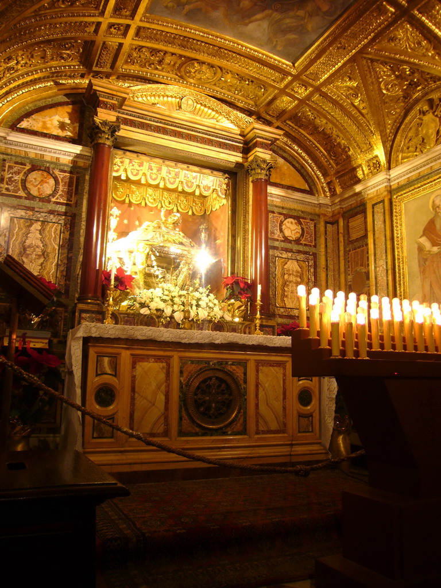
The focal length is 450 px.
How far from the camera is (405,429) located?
6.87ft

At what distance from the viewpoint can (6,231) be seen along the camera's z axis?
6121mm

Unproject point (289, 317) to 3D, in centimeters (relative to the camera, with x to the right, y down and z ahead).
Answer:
(118, 41, 770)

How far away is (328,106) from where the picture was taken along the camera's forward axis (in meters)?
7.54

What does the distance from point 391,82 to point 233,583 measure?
22.8 feet

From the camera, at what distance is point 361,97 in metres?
7.18

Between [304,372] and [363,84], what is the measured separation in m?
6.11

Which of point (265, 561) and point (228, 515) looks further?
point (228, 515)

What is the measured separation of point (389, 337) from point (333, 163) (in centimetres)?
649

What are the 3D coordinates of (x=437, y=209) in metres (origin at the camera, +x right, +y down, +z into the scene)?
(3.17, -1.23, 6.61)

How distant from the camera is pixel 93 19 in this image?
19.8 ft

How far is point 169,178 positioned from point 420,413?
594 centimetres

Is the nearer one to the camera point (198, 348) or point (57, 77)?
point (198, 348)

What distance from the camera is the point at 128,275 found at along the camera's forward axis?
5695 millimetres

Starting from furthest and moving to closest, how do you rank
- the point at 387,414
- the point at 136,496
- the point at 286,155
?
the point at 286,155 → the point at 136,496 → the point at 387,414

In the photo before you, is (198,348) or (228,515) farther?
(198,348)

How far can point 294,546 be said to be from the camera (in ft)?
9.23

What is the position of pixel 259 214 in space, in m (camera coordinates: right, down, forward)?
(0.61, -1.25, 7.14)

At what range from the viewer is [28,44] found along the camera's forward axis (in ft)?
20.1

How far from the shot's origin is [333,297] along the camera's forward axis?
27.1 ft

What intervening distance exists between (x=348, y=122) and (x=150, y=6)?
143 inches

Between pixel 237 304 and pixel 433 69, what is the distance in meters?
4.26

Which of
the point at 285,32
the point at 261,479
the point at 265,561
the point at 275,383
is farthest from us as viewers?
the point at 285,32
